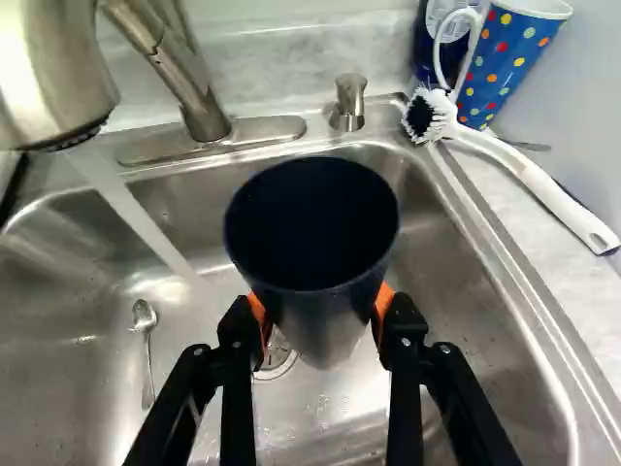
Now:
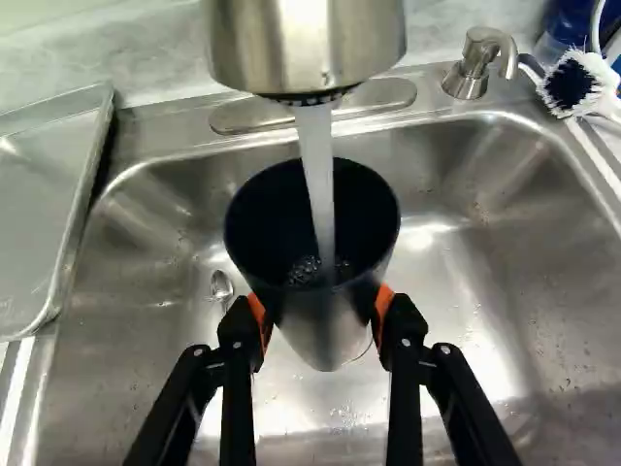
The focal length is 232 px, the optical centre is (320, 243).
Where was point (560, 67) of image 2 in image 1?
[413, 102]
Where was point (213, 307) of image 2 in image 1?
[135, 338]
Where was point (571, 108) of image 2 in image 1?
[423, 135]
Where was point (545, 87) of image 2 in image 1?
[406, 119]
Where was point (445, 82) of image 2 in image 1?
[331, 118]
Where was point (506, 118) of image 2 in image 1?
[379, 146]
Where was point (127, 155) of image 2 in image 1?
[32, 192]
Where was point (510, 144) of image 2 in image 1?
[387, 166]
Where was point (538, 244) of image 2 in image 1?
[420, 247]
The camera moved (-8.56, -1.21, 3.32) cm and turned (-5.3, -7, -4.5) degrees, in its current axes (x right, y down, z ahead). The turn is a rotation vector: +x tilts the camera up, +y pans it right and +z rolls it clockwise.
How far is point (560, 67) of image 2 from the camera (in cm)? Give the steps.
Same point in image 1: (413, 102)
Lens distortion: too large to triangulate
Estimated depth: about 24.0 cm
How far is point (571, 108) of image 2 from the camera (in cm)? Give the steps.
Same point in image 1: (423, 135)
Lens distortion: too large to triangulate
Estimated depth: about 23.9 cm
